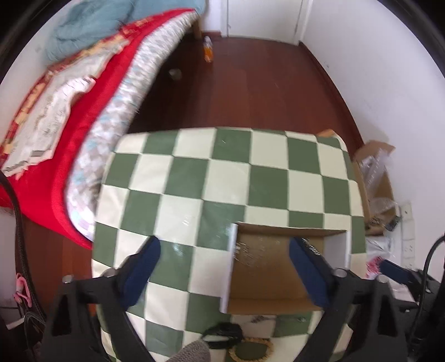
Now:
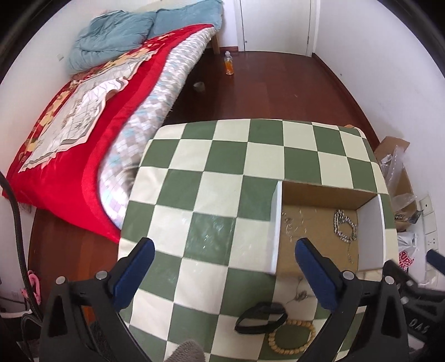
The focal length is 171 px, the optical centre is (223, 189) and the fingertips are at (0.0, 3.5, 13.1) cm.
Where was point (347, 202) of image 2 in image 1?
[313, 232]
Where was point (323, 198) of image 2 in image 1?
[285, 230]
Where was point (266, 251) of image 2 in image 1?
[224, 279]
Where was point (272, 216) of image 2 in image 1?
[229, 250]
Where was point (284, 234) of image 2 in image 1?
[242, 265]
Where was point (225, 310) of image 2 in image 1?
[189, 327]
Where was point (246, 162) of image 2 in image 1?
[207, 184]
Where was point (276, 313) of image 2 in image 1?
[234, 332]
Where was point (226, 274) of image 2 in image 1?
[188, 298]
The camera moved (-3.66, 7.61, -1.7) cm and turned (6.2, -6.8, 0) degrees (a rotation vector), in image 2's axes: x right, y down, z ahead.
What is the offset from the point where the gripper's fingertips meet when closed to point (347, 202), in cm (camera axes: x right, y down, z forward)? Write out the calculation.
Match in image 1: (313, 232)
Lens distortion: too large to triangulate
Depth by eye ≈ 23.4 cm
Right of the camera ≈ 21.1 cm
Down from the camera ≈ 2.2 cm
From the fingertips = (right, down, depth) - fingertips = (21.1, 2.2, 23.4) - (0.0, 3.5, 13.1) = (21.1, -1.3, 10.3) cm
If I closed now, would that point be between the fingertips? no
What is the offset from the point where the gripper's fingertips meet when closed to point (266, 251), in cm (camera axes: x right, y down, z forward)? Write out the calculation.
Match in image 1: (224, 279)
Lens distortion: too large to triangulate
Depth by eye ≈ 25.0 cm
Right of the camera ≈ 6.7 cm
Down from the camera ≈ 9.7 cm
From the fingertips = (right, down, depth) - fingertips = (6.7, 9.7, 25.0) - (0.0, 3.5, 13.1) = (6.7, 6.2, 11.9) cm
If I closed now, would that point be between the fingertips? no
